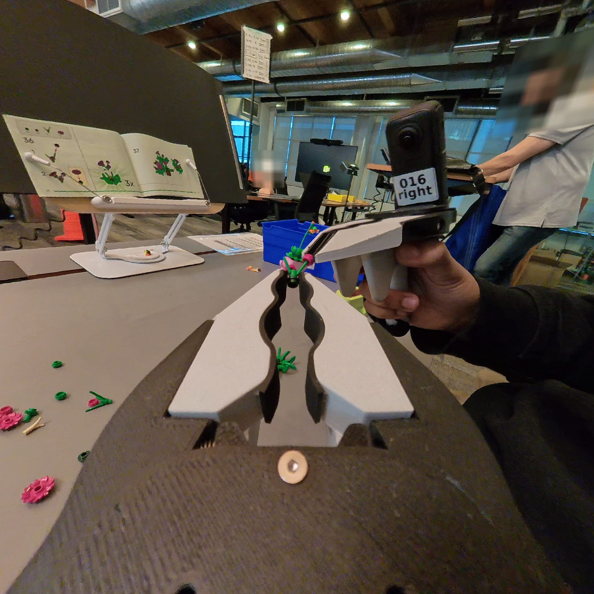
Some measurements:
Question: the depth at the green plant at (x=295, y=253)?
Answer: It's 15.9 centimeters away.

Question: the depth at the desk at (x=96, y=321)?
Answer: It's 33.5 centimeters away.

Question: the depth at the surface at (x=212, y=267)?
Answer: It's 59.4 centimeters away.

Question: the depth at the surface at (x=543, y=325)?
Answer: It's 25.1 centimeters away.

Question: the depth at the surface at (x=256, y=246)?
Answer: It's 82.3 centimeters away.

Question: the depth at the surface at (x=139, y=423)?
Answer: It's 6.1 centimeters away.

